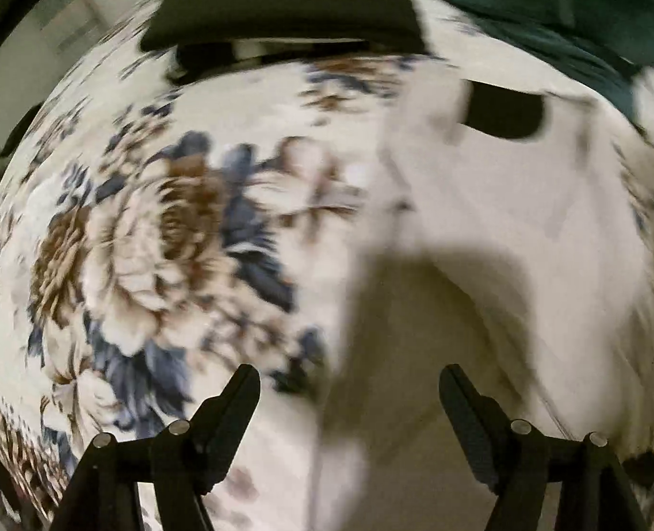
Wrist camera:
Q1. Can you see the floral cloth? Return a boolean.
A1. true

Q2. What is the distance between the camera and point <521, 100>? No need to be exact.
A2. 28 centimetres

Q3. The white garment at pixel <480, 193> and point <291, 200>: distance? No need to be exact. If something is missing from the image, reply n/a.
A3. 17 centimetres

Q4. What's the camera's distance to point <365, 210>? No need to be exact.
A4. 25 centimetres

